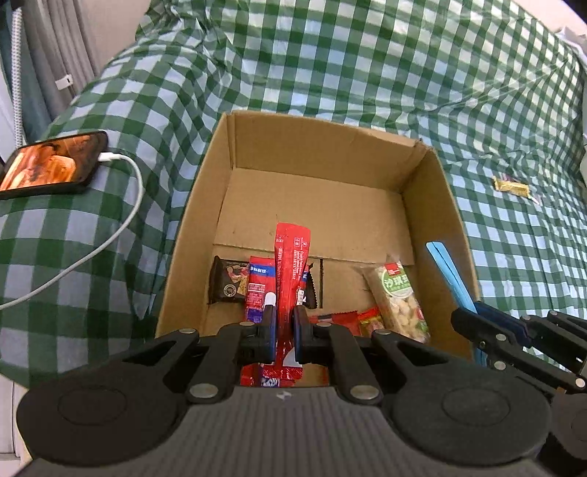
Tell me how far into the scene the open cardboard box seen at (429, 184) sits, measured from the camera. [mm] About 319 millimeters
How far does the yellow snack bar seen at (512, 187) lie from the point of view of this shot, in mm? About 449 millimeters
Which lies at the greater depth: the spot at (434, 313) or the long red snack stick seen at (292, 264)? The spot at (434, 313)
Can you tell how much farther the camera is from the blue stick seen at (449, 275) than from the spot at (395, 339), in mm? About 84 millimeters
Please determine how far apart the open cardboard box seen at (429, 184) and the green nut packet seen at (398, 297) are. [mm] About 158 millimeters
